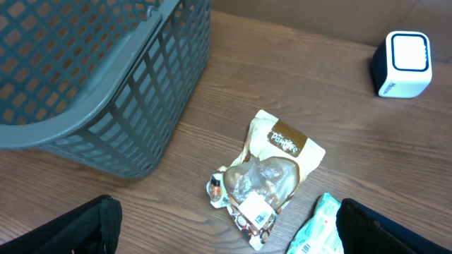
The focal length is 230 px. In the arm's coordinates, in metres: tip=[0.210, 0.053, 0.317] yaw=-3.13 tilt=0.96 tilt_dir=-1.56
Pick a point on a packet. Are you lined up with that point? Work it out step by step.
Packet: pixel (251, 187)
Spot straight below the gripper: (224, 242)
Gap right in the picture ≈ 0.045 m
Gap up in the picture ≈ 0.083 m
Picture right, in the arm's axes = (cos(yaw), sin(yaw)) = (cos(-3.13), sin(-3.13)) = (-1.000, -0.012)
Picture up, in the arm's axes = (-sin(yaw), cos(yaw)) = (0.012, -1.000)
Move = gap right × picture right + gap up × picture up = 0.045 × (-1.000, -0.012) + 0.083 × (0.012, -1.000) = (-0.044, -0.084) m
Target = tip + move = (0.210, 0.053) + (-0.044, -0.084) = (0.166, -0.031) m
Length of the move = √((-0.044)² + (-0.084)²) = 0.095 m
Lined up (within 0.02 m)? 0.095 ≥ 0.02, so no
